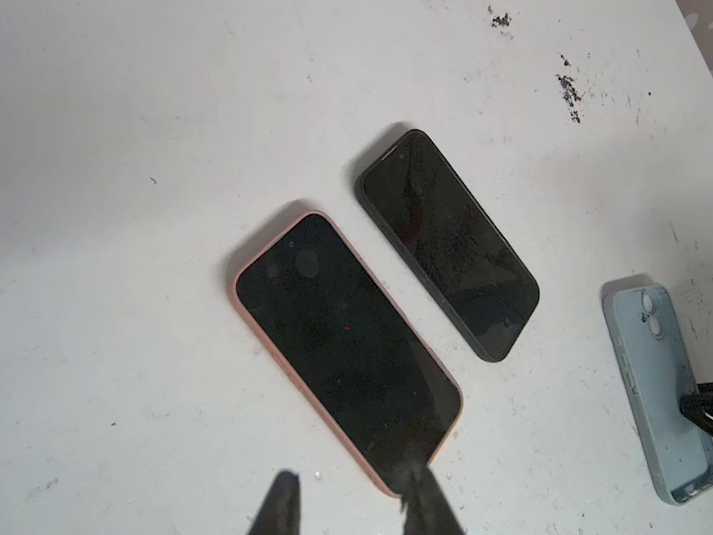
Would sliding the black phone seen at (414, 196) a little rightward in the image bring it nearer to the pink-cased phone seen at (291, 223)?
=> No.
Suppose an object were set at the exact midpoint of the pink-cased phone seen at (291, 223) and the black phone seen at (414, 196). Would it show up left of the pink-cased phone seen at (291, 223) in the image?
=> No.
